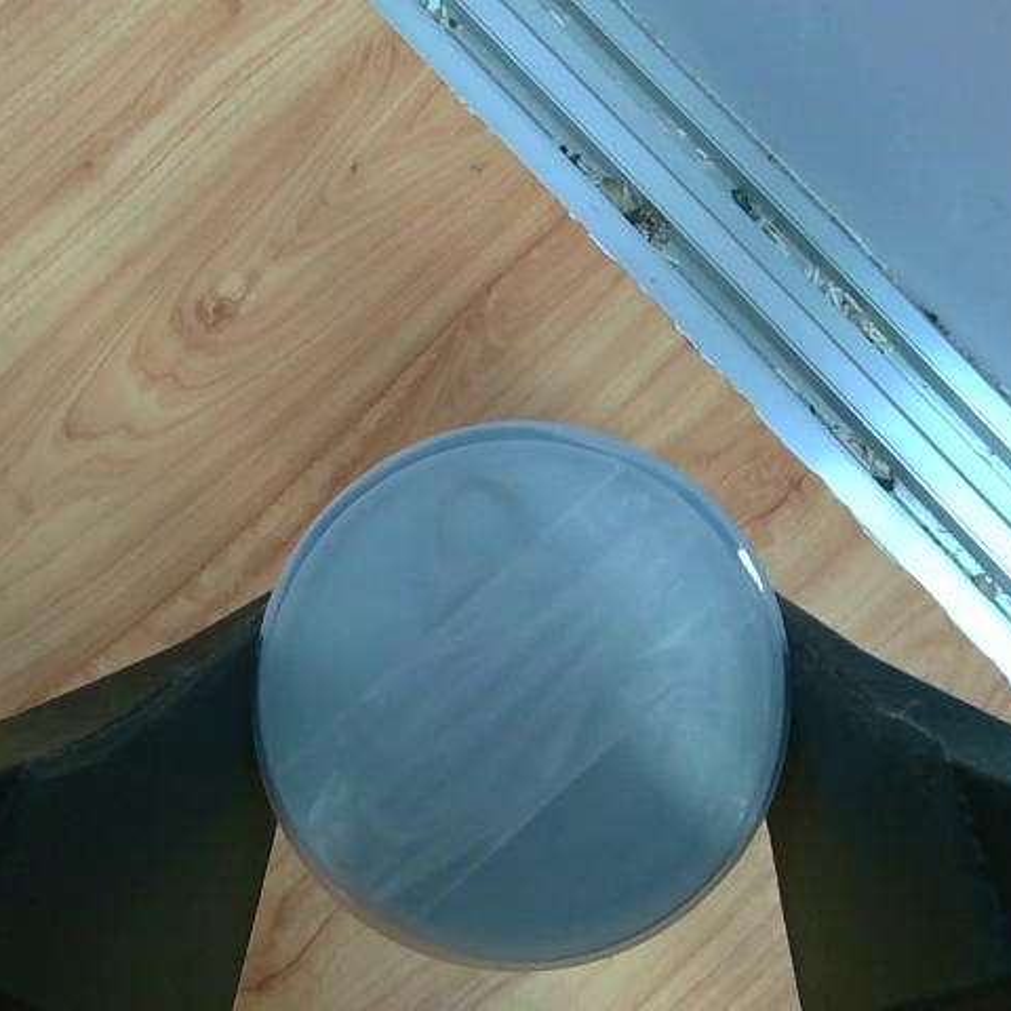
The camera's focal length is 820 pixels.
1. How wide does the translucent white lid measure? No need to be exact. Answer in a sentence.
The translucent white lid measures 0.07 m across.
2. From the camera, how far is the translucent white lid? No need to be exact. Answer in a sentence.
In this image, the depth of the translucent white lid is roughly 0.10 m.
